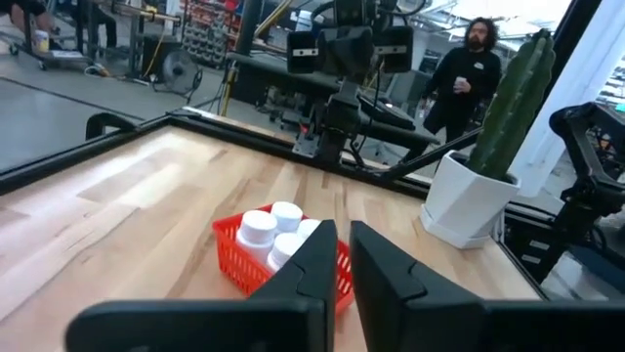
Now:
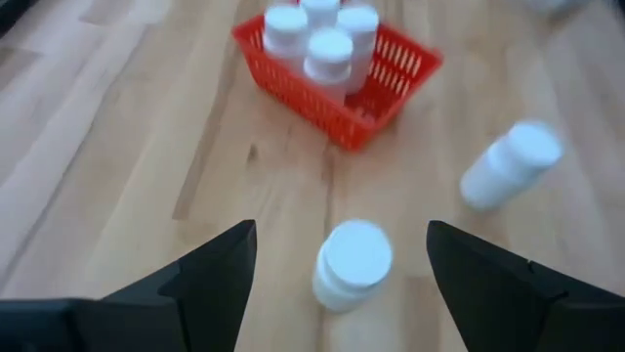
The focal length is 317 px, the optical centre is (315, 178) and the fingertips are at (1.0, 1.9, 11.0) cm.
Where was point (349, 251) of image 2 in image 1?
out of view
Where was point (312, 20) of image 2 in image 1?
[280, 224]
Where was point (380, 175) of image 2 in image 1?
out of view
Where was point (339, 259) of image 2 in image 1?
out of view
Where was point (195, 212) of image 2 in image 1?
out of view
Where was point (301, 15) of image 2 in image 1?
[272, 219]
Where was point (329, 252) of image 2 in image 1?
out of view
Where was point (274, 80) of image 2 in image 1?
[239, 267]
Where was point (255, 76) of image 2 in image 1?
[221, 263]
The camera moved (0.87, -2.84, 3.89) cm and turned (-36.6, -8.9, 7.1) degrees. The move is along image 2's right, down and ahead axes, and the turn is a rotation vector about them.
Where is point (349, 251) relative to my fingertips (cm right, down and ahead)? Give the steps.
In image 1: out of view, so can't triangulate
Depth by eye ≈ 16.6 cm
Right of the camera = (x - centre x) × depth / focal length = (349 - 315) × 16.6 / 317 = 1.8 cm
Down from the camera = (y - centre y) × depth / focal length = (251 - 178) × 16.6 / 317 = 3.8 cm
From the fingertips = (right, down, depth) - fingertips = (1.8, 3.8, 16.6) - (1.0, 1.9, 11.0) = (0.8, 1.9, 5.6) cm
Between the fingers? no
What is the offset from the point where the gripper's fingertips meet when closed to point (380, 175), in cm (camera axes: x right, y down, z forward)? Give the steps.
In image 1: out of view, so can't triangulate
Depth by eye ≈ 27.4 cm
Right of the camera = (x - centre x) × depth / focal length = (380 - 315) × 27.4 / 317 = 5.6 cm
Down from the camera = (y - centre y) × depth / focal length = (175 - 178) × 27.4 / 317 = -0.3 cm
From the fingertips = (right, down, depth) - fingertips = (5.6, -0.3, 27.4) - (1.0, 1.9, 11.0) = (4.6, -2.2, 16.4) cm
Between the fingers? no
